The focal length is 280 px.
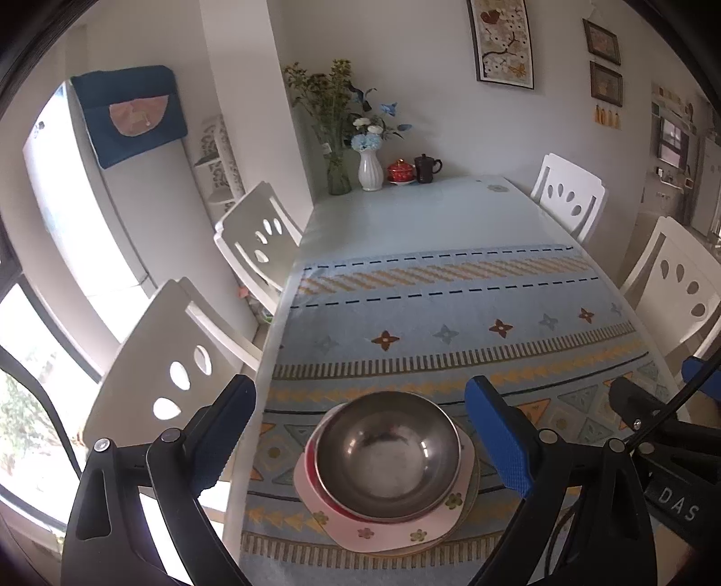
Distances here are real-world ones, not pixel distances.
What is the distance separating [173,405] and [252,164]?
0.812 m

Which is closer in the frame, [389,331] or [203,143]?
[389,331]

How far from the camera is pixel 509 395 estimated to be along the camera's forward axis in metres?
0.333

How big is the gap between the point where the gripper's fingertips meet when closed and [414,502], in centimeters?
13.3

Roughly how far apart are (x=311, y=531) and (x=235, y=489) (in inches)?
4.66

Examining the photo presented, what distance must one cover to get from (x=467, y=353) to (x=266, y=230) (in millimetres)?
619

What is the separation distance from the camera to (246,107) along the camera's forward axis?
0.694 metres

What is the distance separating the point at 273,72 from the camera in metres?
0.619

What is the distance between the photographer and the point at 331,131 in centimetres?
85.3

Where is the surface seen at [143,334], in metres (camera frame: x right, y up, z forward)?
(-0.322, -0.050, 0.322)

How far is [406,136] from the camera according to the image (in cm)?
91.4

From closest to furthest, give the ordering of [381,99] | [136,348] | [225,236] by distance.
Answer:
[136,348]
[225,236]
[381,99]

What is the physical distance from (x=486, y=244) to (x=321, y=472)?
609mm

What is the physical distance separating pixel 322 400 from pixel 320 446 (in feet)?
0.577

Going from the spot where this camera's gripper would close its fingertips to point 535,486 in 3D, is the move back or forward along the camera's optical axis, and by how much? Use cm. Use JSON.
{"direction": "back", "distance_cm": 8.1}

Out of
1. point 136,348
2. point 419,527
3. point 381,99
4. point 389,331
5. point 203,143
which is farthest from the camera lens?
point 203,143

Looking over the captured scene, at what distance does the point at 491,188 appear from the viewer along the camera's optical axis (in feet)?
2.928

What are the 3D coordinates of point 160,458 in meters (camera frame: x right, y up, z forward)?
(-0.058, -0.046, 0.056)

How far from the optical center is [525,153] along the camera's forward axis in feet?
2.983

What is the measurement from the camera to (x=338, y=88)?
0.750 metres

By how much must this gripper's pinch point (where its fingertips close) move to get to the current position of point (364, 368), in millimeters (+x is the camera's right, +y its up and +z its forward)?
(11, -67, 283)

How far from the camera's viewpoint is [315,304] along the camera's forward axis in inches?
21.32

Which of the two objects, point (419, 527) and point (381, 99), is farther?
point (381, 99)

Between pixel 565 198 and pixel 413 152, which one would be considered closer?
pixel 565 198

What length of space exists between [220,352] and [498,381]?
1.572 ft

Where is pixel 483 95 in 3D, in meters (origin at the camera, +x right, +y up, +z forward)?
(0.490, 0.799, 0.773)

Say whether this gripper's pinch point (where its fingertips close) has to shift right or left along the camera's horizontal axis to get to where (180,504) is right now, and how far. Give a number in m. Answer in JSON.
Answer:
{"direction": "left", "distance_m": 0.043}
